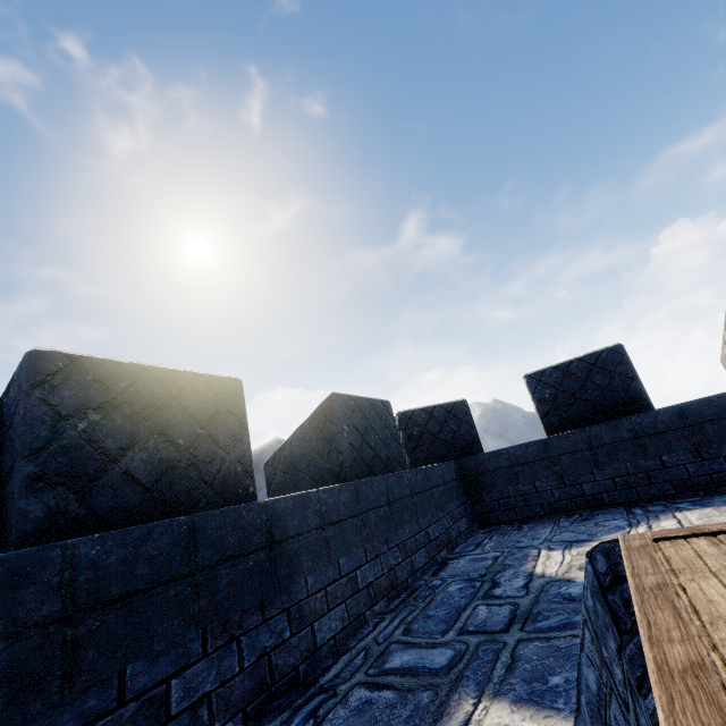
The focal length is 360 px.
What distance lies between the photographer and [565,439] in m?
4.96

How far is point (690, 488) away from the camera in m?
4.23

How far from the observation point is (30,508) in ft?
5.32

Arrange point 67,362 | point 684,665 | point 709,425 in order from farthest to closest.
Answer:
point 709,425 > point 67,362 > point 684,665

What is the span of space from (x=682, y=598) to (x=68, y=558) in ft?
9.91

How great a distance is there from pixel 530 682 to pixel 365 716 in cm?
75

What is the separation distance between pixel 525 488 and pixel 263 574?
4.19 m

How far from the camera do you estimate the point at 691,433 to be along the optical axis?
4297 millimetres

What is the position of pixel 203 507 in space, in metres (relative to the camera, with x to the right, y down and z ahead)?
(-1.00, 0.91, 2.29)

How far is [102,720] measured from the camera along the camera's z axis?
1.38 metres

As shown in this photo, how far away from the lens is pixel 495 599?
2.60 m

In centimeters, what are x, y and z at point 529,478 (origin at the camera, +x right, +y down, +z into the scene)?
(235, 163, 513)

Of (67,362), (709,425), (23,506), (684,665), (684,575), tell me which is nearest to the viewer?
(684,665)

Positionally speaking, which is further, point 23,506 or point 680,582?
point 680,582

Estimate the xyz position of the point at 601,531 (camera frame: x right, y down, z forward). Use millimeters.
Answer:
(2410, 1700, 3664)

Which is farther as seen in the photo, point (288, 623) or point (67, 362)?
point (288, 623)

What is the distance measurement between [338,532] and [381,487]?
84cm

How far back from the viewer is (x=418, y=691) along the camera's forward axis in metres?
1.72

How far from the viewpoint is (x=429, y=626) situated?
241cm

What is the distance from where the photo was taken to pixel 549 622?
2.08m

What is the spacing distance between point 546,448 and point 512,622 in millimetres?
3349

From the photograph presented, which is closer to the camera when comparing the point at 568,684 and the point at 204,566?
the point at 568,684

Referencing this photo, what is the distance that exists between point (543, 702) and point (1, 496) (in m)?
2.54
